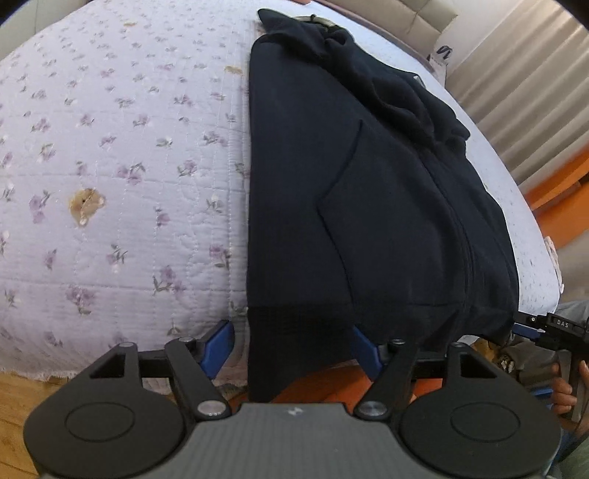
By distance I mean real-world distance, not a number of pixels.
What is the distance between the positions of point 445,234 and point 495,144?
1.992m

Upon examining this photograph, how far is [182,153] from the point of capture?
18.6cm

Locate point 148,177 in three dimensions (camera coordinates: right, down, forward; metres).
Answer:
(-0.105, -0.061, 0.165)

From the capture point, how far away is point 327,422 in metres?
0.057

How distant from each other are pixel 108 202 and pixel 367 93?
1.076 feet

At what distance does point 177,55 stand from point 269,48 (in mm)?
120

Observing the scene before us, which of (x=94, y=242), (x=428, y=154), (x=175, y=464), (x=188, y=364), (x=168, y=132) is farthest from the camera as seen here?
(x=428, y=154)

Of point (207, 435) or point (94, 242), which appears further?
point (94, 242)

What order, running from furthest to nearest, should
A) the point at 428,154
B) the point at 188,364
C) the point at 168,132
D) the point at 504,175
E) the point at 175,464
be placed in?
1. the point at 504,175
2. the point at 428,154
3. the point at 168,132
4. the point at 188,364
5. the point at 175,464

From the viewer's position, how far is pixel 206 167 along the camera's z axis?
0.191 metres

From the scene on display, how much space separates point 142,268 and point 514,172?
2.088m

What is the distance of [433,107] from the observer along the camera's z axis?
0.401 metres

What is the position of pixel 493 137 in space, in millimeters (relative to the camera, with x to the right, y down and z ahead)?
(1436, -955, 1547)

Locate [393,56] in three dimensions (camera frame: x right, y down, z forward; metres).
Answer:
(0.453, -1.020, 1.017)

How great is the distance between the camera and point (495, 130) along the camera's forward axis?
4.980ft

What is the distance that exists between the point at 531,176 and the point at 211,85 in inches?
77.14

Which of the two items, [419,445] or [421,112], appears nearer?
[419,445]

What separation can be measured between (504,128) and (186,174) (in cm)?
223.5

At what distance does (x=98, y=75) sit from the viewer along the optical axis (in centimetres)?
17.8

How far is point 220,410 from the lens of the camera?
0.060 m

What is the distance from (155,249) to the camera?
153 mm

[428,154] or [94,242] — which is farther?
[428,154]

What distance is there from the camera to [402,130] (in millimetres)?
333
